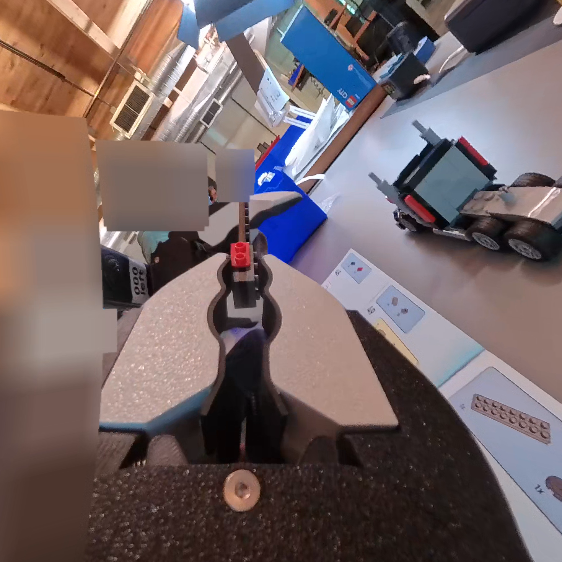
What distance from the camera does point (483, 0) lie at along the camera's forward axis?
0.36 meters

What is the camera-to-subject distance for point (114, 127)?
4.09m

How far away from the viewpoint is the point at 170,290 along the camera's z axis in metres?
0.10

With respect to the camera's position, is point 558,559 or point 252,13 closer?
point 558,559

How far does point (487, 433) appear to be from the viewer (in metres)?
0.13

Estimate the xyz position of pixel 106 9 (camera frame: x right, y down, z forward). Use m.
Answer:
(-2.124, -3.266, 3.446)

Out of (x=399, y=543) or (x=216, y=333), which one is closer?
(x=399, y=543)

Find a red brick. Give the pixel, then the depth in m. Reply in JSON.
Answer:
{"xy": [240, 254], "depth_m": 0.130}

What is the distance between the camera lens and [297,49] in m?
0.68

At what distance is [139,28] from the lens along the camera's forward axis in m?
4.13

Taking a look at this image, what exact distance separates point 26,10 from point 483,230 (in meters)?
4.27

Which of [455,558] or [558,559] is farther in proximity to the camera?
[558,559]

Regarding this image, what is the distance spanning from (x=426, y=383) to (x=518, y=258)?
0.437 feet

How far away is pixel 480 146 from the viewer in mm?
270

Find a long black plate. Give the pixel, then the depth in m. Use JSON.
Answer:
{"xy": [243, 224], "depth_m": 0.150}

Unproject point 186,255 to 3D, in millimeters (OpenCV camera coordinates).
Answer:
(-84, -22, 257)

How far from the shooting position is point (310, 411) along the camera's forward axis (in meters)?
0.07

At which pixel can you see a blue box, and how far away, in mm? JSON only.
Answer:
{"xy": [326, 57], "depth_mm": 680}

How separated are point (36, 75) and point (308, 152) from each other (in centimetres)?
413.5

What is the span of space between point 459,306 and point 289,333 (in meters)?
0.13
